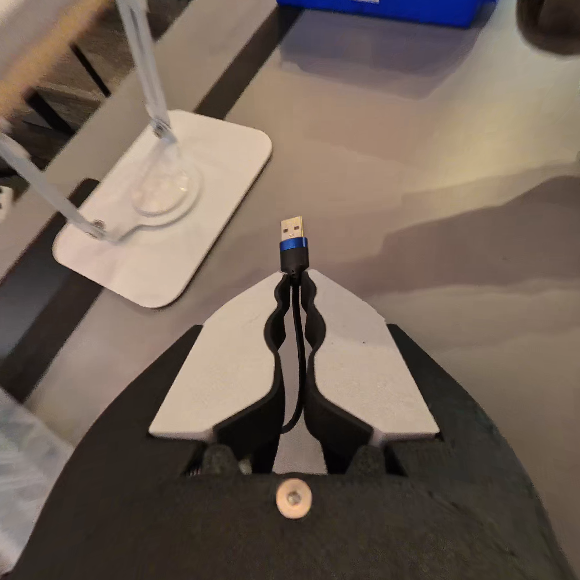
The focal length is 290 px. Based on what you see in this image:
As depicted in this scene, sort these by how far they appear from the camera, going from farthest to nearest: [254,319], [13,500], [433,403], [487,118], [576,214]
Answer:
[487,118]
[576,214]
[13,500]
[254,319]
[433,403]

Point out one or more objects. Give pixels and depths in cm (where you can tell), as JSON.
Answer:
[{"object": "black USB cable", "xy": [302, 366]}, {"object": "grey table", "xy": [398, 186], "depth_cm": 27.7}]

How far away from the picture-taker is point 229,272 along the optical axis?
0.889 ft

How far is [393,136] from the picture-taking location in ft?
0.99

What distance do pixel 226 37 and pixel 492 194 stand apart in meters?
0.41

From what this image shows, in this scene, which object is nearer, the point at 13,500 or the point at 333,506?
the point at 333,506

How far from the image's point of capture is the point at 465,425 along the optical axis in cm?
6.2

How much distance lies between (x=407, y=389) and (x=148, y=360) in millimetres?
239

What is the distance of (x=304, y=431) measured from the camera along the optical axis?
209mm

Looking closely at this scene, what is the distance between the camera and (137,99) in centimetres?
39.3

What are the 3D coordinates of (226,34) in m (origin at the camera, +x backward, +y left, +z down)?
(-0.417, 0.088, -0.357)

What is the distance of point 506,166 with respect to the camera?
26.6cm

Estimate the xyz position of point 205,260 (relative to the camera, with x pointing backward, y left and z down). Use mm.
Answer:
(-280, 81, -28)

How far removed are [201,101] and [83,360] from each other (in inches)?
12.91

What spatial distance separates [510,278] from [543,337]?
0.05 m

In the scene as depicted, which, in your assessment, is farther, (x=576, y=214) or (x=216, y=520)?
(x=576, y=214)

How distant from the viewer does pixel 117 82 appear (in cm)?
172.8

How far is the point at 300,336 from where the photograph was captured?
0.15 meters
